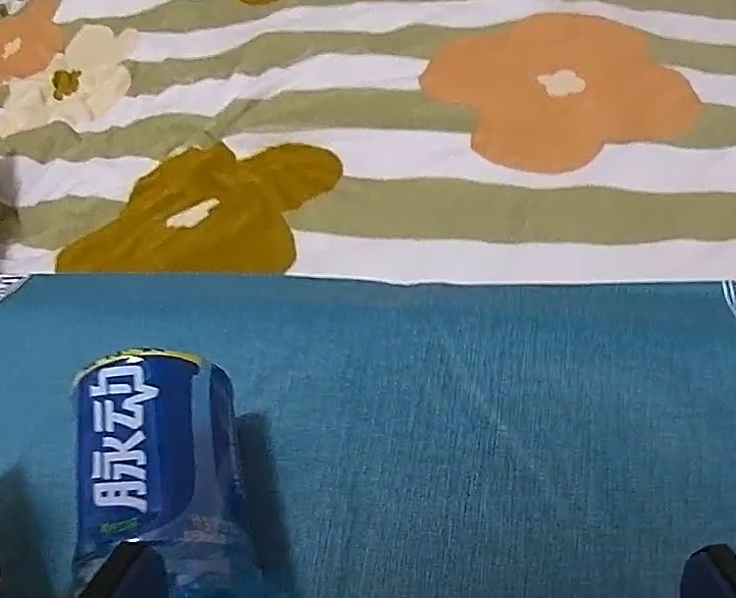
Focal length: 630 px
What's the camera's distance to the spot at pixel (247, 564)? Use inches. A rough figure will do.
7 inches
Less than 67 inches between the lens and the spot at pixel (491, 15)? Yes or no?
Yes
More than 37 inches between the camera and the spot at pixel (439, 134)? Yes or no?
No
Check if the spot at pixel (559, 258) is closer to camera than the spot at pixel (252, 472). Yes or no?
No
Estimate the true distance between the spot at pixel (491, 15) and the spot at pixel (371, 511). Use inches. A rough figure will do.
26 inches
